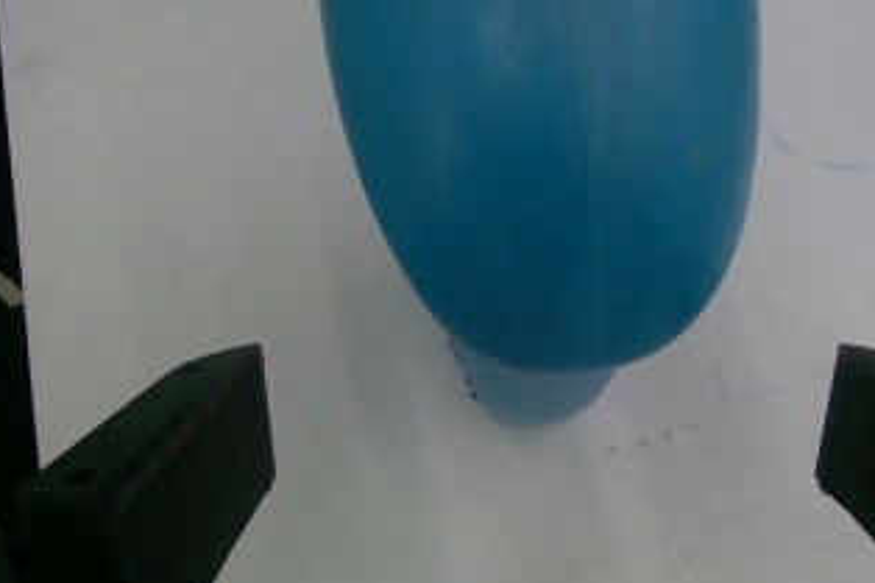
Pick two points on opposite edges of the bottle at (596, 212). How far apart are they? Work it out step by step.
Actual span: about 4.5 cm
Edge pixels: (374, 212), (745, 212)
Span in pixels = 745 - 374 = 371 px
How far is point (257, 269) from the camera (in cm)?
23.5
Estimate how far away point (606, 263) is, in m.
0.069
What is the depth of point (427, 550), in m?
0.212
